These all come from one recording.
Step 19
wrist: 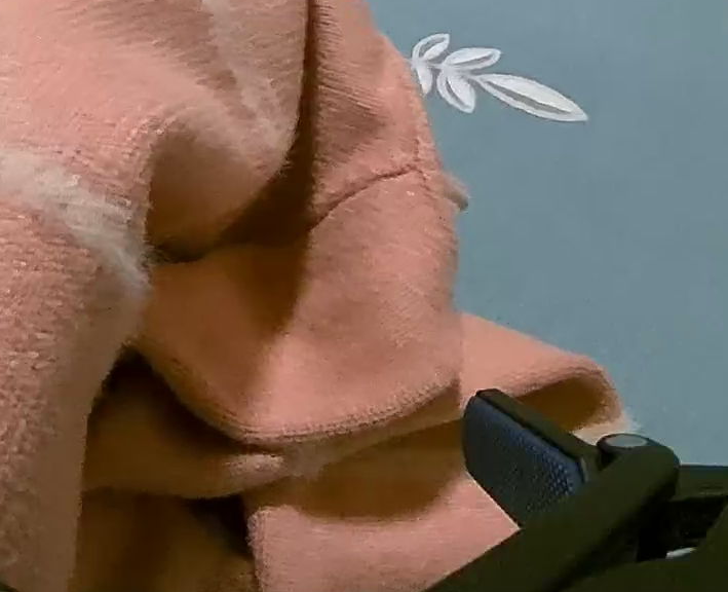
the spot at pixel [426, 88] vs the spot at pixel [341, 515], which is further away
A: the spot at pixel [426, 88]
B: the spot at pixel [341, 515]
A
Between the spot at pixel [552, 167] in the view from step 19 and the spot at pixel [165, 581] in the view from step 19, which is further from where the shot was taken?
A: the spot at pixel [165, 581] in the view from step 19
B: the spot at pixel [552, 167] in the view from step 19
B
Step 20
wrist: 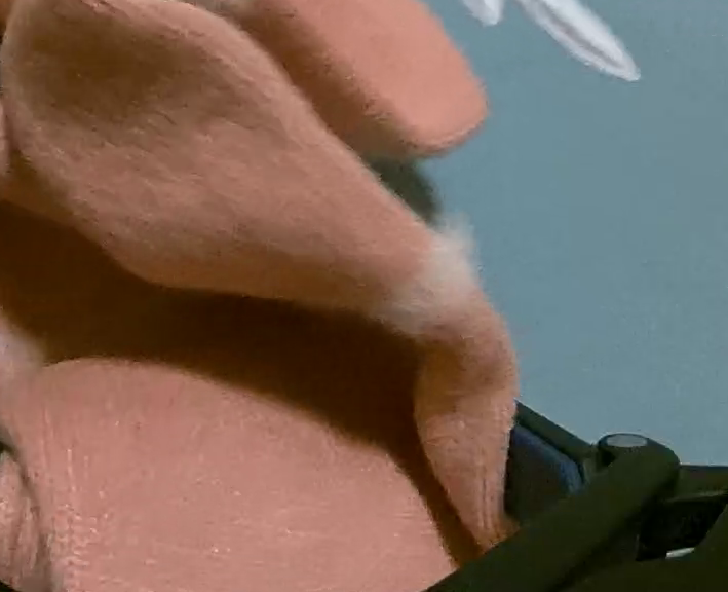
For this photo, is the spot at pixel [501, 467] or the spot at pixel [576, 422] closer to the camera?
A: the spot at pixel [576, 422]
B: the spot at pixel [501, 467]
B
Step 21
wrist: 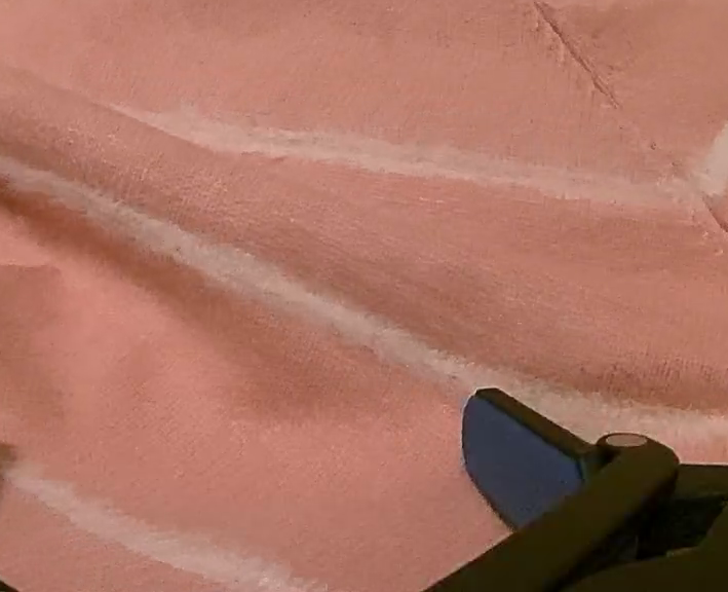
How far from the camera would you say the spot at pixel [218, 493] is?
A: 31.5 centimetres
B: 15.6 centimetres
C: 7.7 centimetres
B
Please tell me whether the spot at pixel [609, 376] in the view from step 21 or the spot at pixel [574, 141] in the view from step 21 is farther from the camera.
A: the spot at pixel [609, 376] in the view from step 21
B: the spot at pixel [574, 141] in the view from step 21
B
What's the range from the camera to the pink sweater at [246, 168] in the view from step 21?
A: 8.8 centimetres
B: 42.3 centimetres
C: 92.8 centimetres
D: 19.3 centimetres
D
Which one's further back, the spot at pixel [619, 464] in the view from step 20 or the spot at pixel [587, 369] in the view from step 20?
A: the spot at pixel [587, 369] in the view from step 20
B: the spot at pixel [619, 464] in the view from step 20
A
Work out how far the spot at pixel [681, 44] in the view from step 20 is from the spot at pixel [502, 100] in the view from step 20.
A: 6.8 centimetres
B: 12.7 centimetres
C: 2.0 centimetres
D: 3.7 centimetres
B
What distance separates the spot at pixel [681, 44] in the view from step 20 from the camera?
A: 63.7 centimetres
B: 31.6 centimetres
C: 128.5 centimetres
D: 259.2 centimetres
B
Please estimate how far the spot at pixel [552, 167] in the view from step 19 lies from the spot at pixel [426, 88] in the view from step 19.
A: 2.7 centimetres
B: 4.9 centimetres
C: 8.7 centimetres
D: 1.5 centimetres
C
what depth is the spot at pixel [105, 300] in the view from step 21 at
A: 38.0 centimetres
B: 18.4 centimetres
B
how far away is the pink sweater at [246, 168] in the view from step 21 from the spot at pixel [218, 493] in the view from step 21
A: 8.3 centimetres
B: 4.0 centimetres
A
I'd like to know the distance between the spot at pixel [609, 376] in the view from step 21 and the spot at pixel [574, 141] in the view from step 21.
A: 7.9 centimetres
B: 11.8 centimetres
A
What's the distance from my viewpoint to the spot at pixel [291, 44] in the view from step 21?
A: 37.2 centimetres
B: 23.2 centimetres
B
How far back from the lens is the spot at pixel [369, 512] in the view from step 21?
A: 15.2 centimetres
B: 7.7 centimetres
A
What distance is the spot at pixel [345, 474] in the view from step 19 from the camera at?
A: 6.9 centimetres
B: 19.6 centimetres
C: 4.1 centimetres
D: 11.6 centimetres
B
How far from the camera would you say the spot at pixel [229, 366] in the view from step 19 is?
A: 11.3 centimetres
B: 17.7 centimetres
B
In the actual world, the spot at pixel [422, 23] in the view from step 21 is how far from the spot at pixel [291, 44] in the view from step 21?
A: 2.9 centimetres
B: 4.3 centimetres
B
